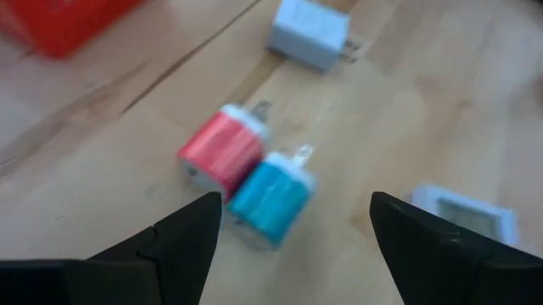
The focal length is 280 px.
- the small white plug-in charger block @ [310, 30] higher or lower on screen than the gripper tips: higher
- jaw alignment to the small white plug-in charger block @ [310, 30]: 0.01 m to the right / 0.07 m up
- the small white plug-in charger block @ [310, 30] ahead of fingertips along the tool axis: 0.09 m
